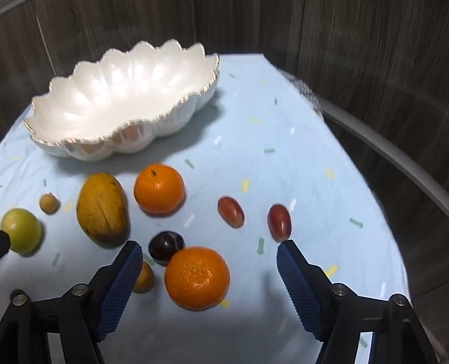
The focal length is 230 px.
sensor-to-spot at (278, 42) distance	42.6 cm
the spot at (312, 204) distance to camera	20.4 cm
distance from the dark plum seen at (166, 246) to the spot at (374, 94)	41.0 cm
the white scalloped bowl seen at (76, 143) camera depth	17.6 cm
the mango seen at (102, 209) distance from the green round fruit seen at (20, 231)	9.4 cm
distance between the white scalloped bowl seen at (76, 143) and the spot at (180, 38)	59.2 cm
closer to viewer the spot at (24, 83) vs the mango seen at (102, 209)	The mango seen at (102, 209)
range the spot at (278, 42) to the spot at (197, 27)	32.1 cm
